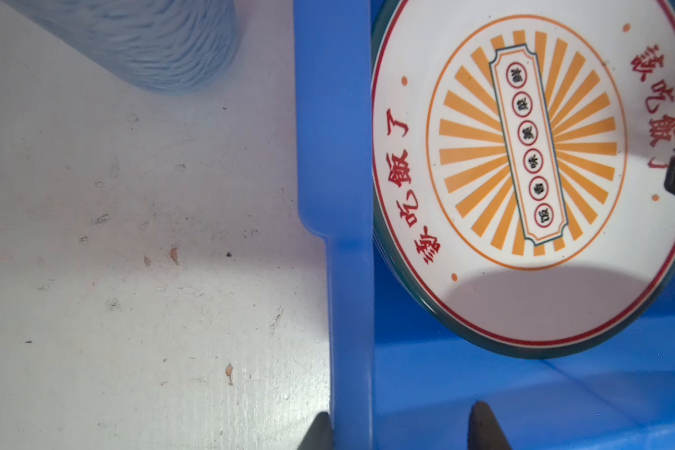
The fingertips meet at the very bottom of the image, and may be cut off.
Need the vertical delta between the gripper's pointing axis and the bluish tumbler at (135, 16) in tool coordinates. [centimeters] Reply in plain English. Around 10.0cm up, I think.
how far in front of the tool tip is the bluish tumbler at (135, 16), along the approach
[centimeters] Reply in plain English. Still 5.6cm.
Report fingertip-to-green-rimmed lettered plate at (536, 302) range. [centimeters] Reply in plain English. It measures 12.1cm.
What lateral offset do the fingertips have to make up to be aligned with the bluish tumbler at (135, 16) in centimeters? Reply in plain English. Just about 7.1cm to the left.
